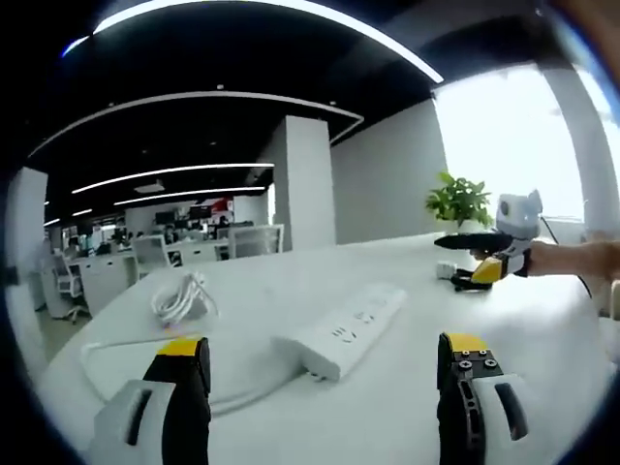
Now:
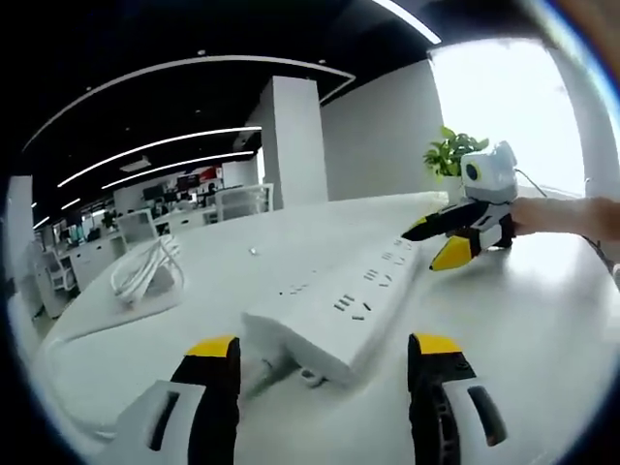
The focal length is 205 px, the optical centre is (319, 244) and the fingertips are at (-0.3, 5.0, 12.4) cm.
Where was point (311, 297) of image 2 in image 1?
[318, 326]
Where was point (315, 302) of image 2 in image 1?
[320, 329]
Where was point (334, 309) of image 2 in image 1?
[332, 335]
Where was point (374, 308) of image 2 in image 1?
[359, 336]
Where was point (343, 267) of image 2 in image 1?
[345, 306]
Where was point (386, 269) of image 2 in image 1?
[372, 309]
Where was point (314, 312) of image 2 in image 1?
[319, 335]
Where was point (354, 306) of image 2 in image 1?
[345, 334]
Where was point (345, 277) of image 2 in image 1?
[342, 315]
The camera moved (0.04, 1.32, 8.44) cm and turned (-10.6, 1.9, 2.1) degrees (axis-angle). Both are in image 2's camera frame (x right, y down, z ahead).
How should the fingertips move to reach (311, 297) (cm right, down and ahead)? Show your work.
In image 1: (318, 326)
Lens distortion: too large to triangulate
Estimated depth: about 13.9 cm
Right of the camera = (x - centre x) * depth / focal length = (311 - 319) * 13.9 / 205 = -0.5 cm
Down from the camera = (y - centre y) * depth / focal length = (297 - 244) * 13.9 / 205 = 3.6 cm
From the fingertips = (right, down, depth) - fingertips = (-0.5, 3.6, 13.9) - (-0.3, 5.0, 12.4) = (-0.2, -1.4, 1.5) cm
Between the fingers? maybe
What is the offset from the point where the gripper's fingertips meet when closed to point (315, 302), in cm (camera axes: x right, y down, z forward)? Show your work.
In image 1: (320, 329)
Lens distortion: too large to triangulate
Estimated depth: about 13.5 cm
Right of the camera: about -0.3 cm
Down from the camera: about 4.0 cm
From the fingertips = (right, down, depth) - fingertips = (-0.3, 4.0, 13.5) - (-0.3, 5.0, 12.4) = (0.0, -1.0, 1.1) cm
Between the fingers? maybe
